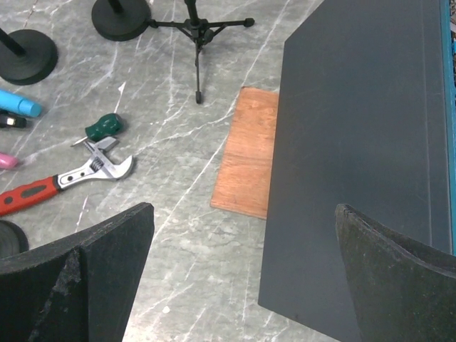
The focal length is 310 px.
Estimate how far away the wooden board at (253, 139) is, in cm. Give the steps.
Actual size: about 21.8 cm
Edges: (237, 212), (265, 91)
Size in pixels = sqrt((265 - 237)^2 + (212 - 91)^2) = 124 px
Distance = focal length * actual size / size in pixels = 310 * 21.8 / 124 = 54.5 cm
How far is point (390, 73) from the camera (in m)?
0.30
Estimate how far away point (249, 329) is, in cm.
46.1
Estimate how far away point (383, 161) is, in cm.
28.5
